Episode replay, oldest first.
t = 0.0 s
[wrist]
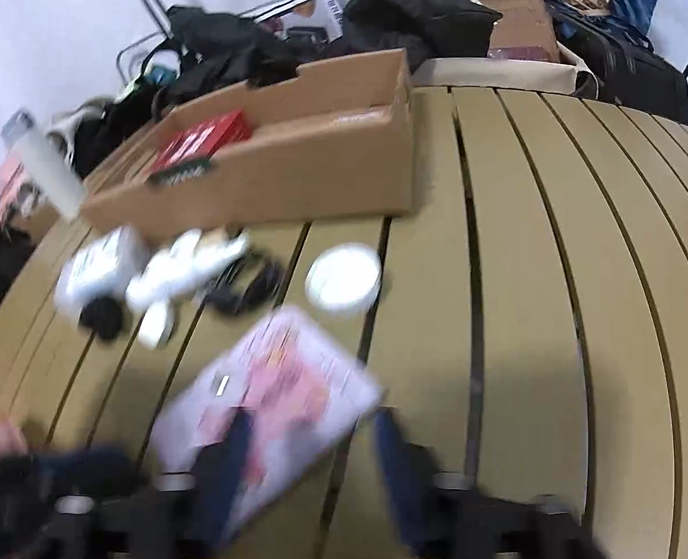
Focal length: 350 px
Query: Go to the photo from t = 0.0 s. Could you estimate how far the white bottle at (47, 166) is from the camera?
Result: Depth: 15.2 in.
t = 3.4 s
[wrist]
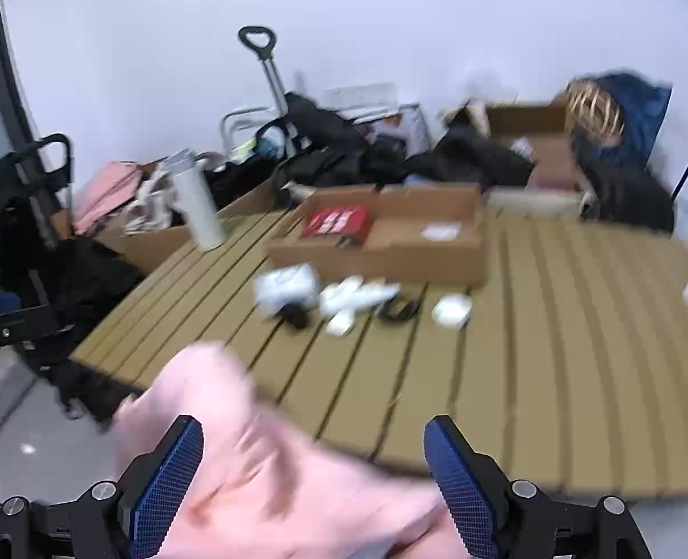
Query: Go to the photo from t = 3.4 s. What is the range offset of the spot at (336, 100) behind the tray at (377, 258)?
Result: About 26.5 in further away.
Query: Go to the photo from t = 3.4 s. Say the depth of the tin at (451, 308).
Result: Somewhere near 15.9 in.
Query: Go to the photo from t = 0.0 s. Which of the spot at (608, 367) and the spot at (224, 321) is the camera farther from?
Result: The spot at (224, 321) lies farther out.
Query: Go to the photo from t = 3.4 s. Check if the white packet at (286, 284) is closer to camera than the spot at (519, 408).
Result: no
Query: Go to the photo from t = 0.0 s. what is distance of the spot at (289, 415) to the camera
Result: Close to 6.0 in.
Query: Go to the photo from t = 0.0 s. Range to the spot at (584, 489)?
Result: Close to 4.1 in.
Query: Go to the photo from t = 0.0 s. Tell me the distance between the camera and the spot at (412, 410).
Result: Looks like 5.9 in.
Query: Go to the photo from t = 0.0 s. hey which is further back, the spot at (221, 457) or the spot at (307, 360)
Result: The spot at (307, 360), by depth.
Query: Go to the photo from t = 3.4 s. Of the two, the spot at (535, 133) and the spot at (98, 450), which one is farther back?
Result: I'd go with the spot at (98, 450).
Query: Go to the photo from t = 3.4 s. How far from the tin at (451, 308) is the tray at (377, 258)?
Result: Best guess: 4.8 in.
